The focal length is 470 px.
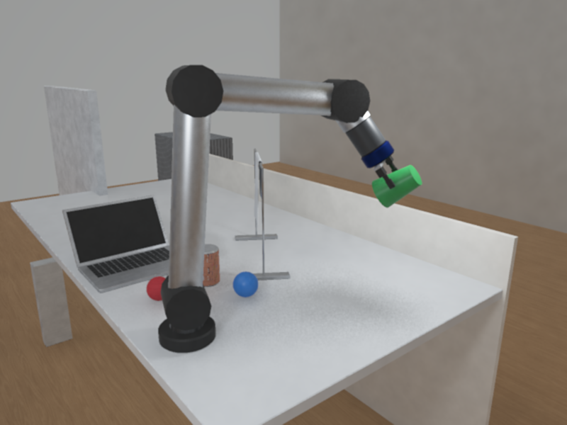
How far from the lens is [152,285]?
1.254 m

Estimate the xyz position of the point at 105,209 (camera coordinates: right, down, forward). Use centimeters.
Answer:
(-59.8, -1.1, 157.0)

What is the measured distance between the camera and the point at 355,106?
3.634ft

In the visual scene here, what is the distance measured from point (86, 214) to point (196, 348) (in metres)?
0.724

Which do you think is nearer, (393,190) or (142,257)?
(393,190)

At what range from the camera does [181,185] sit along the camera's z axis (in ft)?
3.181

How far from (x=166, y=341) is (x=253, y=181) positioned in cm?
131.2

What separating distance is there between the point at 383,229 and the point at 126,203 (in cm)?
91.0

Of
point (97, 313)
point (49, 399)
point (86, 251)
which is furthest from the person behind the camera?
point (97, 313)

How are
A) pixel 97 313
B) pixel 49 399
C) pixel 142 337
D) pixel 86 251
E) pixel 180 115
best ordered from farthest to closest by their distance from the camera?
1. pixel 97 313
2. pixel 49 399
3. pixel 86 251
4. pixel 142 337
5. pixel 180 115

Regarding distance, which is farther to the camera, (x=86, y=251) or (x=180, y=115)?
(x=86, y=251)

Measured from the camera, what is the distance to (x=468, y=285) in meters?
1.385

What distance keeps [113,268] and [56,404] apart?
2.829 feet

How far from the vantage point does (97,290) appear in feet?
4.383

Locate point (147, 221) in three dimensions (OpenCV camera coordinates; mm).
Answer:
(-480, 31, 1639)

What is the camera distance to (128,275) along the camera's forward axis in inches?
55.62

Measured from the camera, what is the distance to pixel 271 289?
1355 mm

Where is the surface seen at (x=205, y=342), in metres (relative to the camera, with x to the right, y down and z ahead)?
(-0.177, 0.296, 1.062)

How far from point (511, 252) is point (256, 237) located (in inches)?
33.86

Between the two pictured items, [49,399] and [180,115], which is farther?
[49,399]

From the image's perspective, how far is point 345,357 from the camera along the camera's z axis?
103.4cm

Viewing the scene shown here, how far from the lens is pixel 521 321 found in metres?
2.564

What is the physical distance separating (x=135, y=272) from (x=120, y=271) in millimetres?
47
